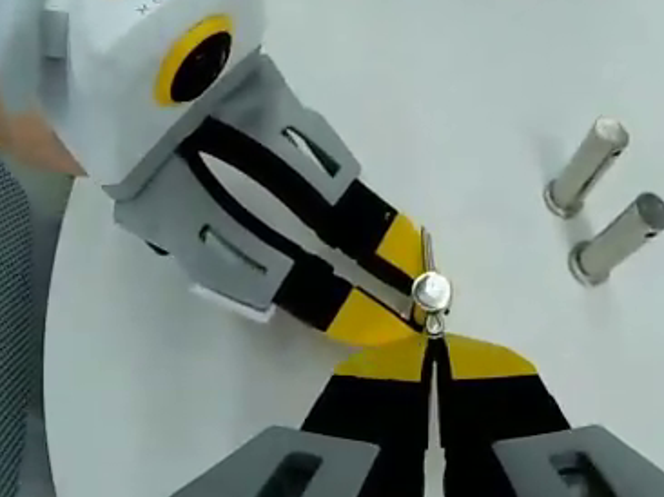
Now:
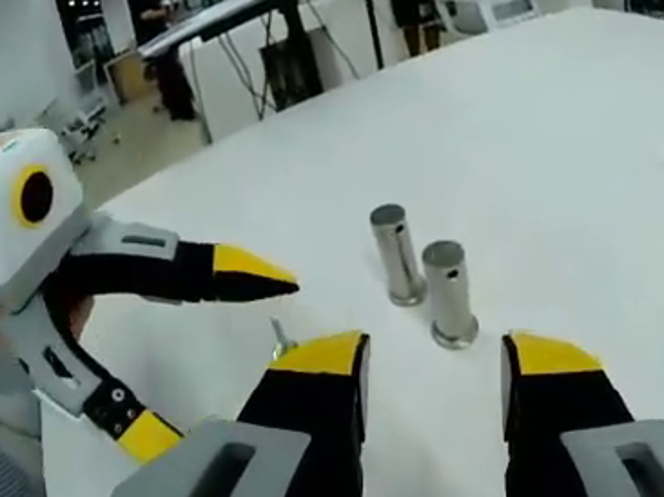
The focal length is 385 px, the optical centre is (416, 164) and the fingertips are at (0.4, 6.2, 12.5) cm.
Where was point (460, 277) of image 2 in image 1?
[651, 241]
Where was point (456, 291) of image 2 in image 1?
[636, 248]
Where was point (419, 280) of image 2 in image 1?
[582, 198]
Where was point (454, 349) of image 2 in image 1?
[582, 283]
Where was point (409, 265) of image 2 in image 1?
[589, 183]
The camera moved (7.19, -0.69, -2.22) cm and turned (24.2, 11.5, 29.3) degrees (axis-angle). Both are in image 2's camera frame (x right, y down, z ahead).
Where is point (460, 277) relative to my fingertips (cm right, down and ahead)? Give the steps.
Same point in image 1: (651, 241)
Lens distortion: too large to triangulate
Depth: about 16.8 cm
Right of the camera: about 2.0 cm
Down from the camera: about 5.1 cm
From the fingertips = (right, down, depth) - fingertips = (2.0, 5.1, 16.8) - (0.4, 6.2, 12.5) = (1.6, -1.1, 4.3) cm
Would closing now pinch that exact spot? no
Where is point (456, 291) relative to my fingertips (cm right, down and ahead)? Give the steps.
Same point in image 1: (636, 248)
Lens distortion: too large to triangulate
Depth: about 17.1 cm
Right of the camera: about 1.9 cm
Down from the camera: about 5.9 cm
From the fingertips = (right, down, depth) - fingertips = (1.9, 5.9, 17.1) - (0.4, 6.2, 12.5) = (1.5, -0.3, 4.6) cm
Would closing now pinch that exact spot? no
